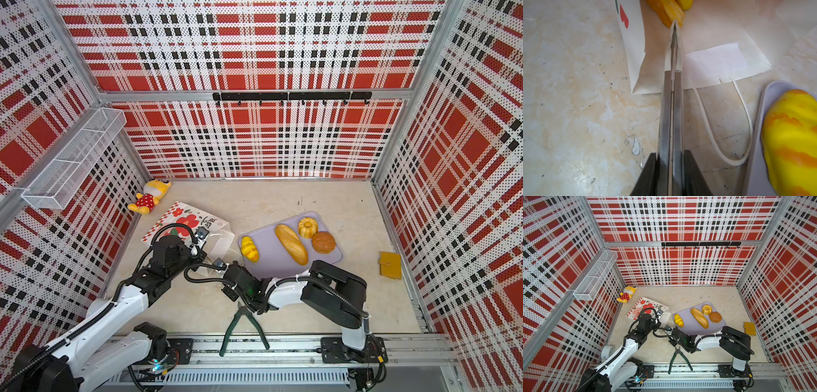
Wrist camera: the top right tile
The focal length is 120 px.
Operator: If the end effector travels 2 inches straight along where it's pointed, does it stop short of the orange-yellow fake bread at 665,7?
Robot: Yes
